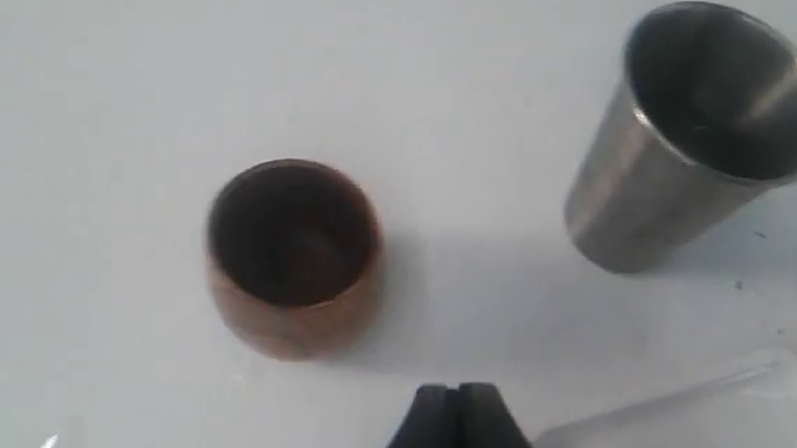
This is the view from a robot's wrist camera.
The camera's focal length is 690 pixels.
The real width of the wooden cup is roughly 0.07 m.
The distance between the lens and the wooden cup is 0.33 m.
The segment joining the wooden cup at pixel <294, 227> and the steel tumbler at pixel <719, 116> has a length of 0.21 m.
